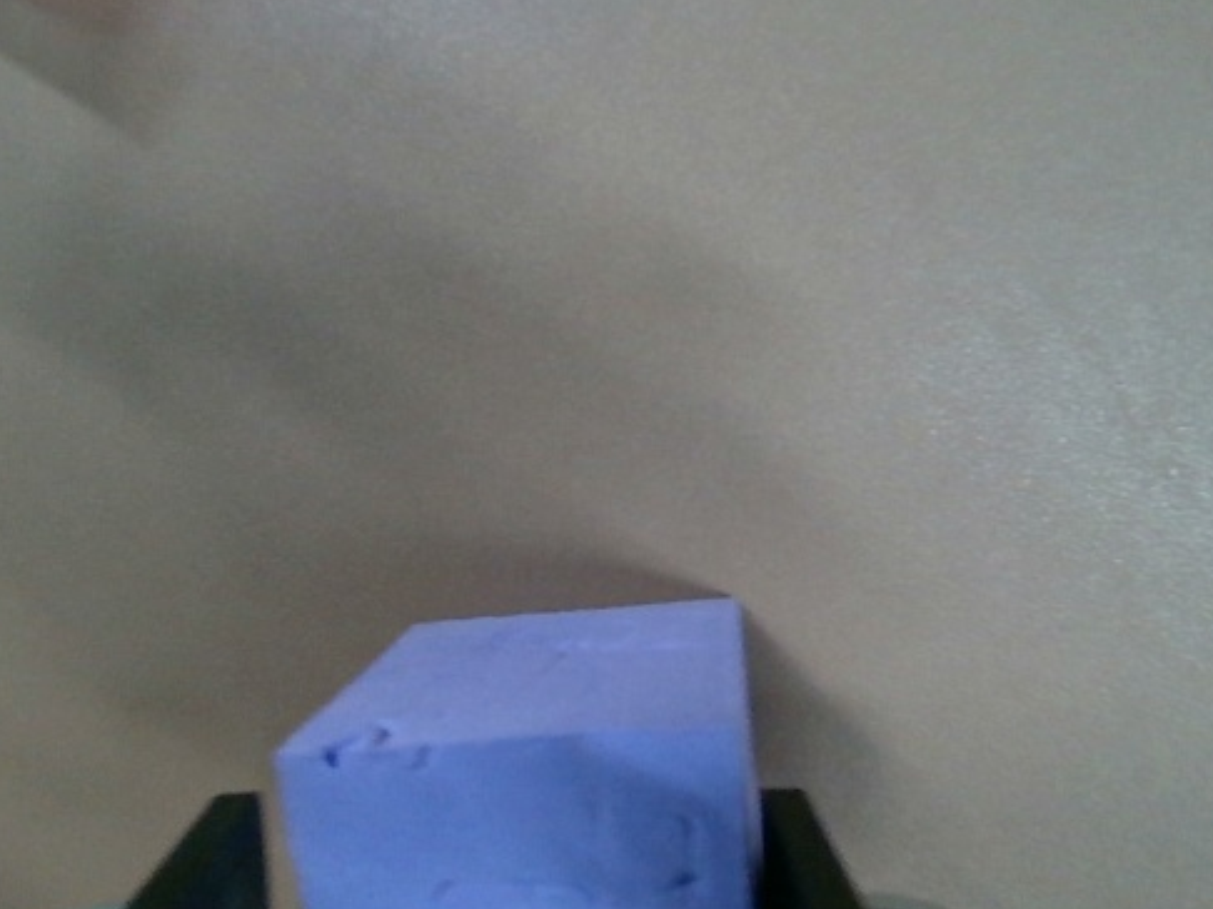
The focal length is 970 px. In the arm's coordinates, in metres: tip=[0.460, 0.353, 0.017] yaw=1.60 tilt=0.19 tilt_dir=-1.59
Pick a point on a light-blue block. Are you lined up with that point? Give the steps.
Light-blue block: at (525, 822)
Going straight down, the gripper lands at: (514, 815)
Error right in the image ~ 0.013 m
Error up in the image ~ 0.021 m
Image right, in the arm's axes = (cos(yaw), sin(yaw)) = (cos(1.60), sin(1.60)) = (-0.029, 1.000)
Image up, in the arm's axes = (-sin(yaw), cos(yaw)) = (-1.000, -0.029)
Move = error right * image right + error up * image up = 0.013 * (-0.029, 1.000) + 0.021 * (-1.000, -0.029) = (-0.021, 0.012) m
New position = tip + move = (0.460, 0.353) + (-0.021, 0.012) = (0.439, 0.365) m
Distance to move = sqrt((-0.021)**2 + 0.012**2) = 0.024 m
Lined up (within 0.02 m)? 0.024 >= 0.02, so no
